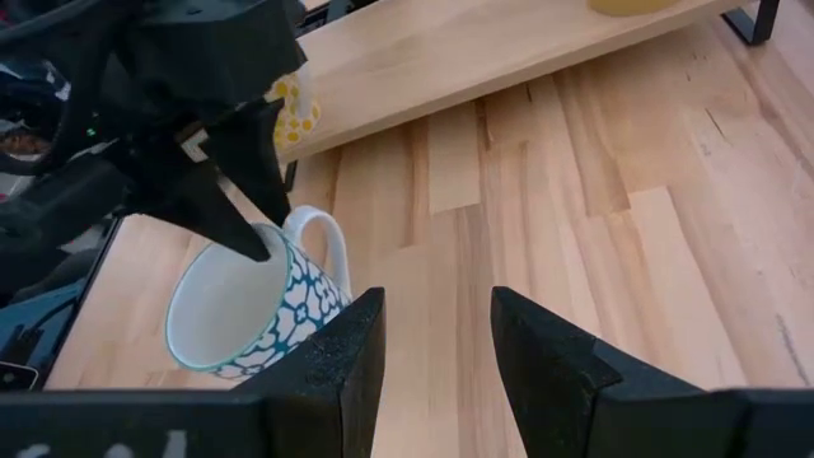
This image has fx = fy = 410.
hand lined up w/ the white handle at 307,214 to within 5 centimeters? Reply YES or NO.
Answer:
NO
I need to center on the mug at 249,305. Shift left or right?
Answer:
Confirmed: left.
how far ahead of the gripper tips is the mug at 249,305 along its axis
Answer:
Still 0.114 meters.
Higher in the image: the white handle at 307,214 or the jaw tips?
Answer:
The white handle at 307,214 is higher in the image.
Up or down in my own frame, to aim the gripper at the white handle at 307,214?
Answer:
Go down.
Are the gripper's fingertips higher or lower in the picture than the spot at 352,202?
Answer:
In the picture, the gripper's fingertips appear lower than the spot at 352,202.
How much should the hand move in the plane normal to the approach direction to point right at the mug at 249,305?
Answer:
Move 0.101 meters left and 0.070 meters down.
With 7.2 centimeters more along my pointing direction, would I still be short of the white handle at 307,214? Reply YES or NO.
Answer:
YES
